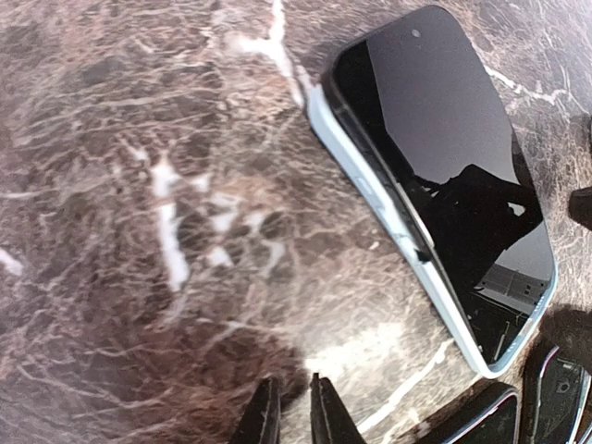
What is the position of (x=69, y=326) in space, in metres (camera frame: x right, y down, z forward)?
(-0.068, 0.032, 0.080)

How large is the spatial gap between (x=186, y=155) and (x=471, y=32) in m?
0.160

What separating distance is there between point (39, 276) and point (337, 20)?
141mm

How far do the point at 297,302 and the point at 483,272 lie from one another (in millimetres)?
72

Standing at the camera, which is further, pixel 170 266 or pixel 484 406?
pixel 484 406

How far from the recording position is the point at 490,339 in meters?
0.110

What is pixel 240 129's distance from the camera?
0.097 metres

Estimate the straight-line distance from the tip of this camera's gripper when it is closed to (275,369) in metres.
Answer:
0.010

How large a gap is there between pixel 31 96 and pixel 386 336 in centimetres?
15.3

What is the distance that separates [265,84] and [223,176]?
35 millimetres

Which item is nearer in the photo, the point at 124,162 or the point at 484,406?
the point at 124,162

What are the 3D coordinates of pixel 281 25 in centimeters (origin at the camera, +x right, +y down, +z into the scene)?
(-0.2, -7.3, 10.2)

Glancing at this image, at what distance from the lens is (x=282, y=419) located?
0.067m

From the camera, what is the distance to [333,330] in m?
0.103

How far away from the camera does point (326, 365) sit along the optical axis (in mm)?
102

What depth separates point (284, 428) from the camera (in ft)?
0.206

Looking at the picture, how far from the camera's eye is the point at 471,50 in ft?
0.330

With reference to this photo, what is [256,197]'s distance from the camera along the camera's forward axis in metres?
0.098

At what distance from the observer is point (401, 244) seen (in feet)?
0.353

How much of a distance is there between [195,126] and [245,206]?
0.030 meters

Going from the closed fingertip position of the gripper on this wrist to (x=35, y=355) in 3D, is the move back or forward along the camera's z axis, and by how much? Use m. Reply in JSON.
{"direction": "back", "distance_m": 0.017}

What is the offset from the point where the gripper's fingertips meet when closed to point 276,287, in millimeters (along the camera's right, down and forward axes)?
(-6, -34, 6)

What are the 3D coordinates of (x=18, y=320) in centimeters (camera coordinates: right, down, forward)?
(-8.8, 3.2, 7.4)

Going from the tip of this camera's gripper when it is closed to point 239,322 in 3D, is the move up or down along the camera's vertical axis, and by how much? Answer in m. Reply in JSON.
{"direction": "up", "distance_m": 0.023}
